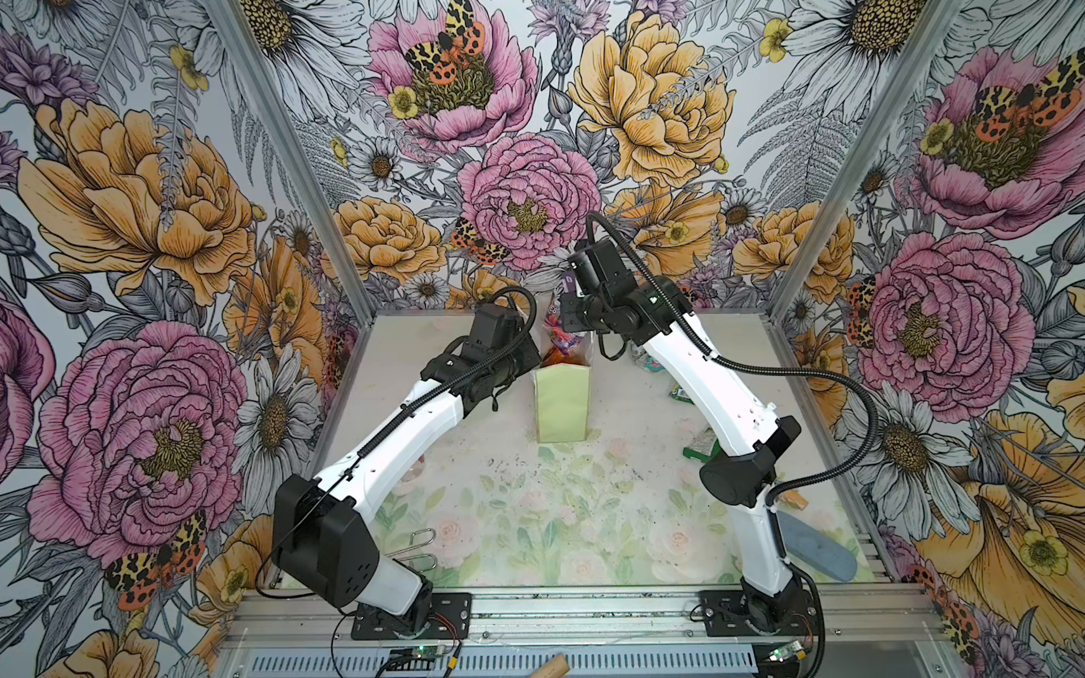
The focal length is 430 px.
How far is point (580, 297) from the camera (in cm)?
68.9
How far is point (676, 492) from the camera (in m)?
0.905
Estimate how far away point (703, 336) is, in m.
0.531
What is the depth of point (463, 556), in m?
0.825
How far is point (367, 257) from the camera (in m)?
1.133
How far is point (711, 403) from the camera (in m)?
0.527
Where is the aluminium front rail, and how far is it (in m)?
(680, 607), 0.788 m
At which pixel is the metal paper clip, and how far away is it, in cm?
(400, 553), 82.6 cm
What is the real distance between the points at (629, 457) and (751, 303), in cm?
64.7
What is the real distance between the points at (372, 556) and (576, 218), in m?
0.839
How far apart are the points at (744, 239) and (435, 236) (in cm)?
78.7
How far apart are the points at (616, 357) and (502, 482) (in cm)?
44.8
